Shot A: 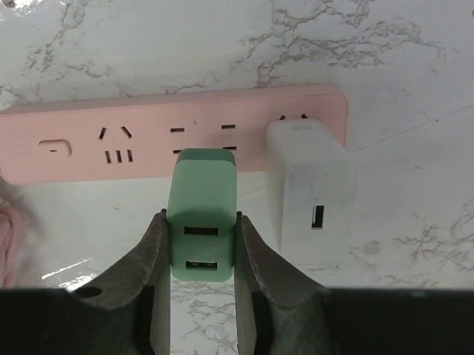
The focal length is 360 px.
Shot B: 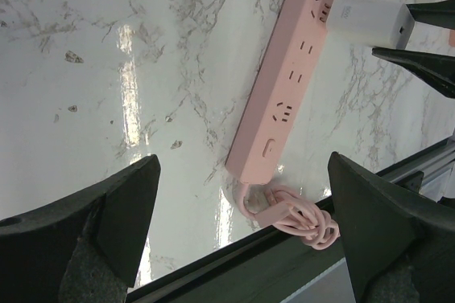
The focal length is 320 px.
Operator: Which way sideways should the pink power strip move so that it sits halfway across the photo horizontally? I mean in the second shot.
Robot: left
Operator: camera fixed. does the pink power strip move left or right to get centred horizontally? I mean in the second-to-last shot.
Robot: right
